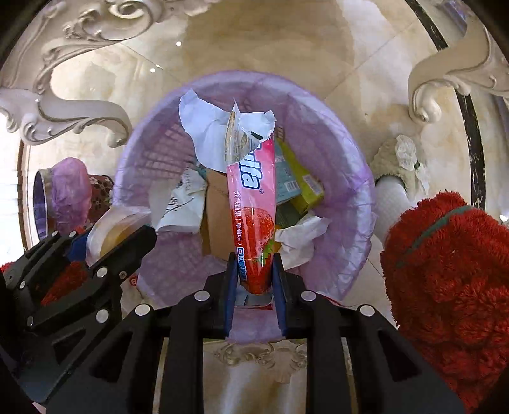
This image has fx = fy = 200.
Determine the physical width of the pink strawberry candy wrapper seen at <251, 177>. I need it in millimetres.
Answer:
25
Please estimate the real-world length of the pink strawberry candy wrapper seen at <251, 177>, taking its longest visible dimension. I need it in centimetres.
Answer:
8
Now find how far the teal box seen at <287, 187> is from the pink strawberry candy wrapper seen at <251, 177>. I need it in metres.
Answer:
0.09
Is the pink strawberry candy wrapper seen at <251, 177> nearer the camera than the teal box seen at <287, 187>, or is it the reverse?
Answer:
pink strawberry candy wrapper
